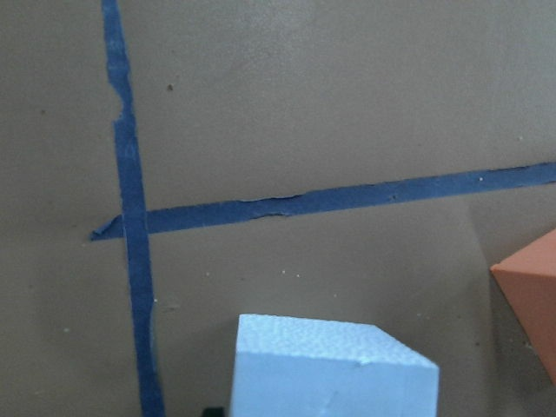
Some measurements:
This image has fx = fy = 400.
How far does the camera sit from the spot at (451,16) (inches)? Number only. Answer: 7.3
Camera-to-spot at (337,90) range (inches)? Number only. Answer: 7.1
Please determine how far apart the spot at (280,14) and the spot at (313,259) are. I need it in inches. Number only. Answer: 4.3
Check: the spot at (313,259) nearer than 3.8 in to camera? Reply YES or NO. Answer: NO.
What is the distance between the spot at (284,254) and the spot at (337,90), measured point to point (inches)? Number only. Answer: 3.0
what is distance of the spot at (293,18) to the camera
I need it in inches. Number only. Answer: 7.1
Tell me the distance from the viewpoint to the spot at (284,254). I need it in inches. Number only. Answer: 6.8
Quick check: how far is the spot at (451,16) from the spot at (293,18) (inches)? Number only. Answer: 2.9
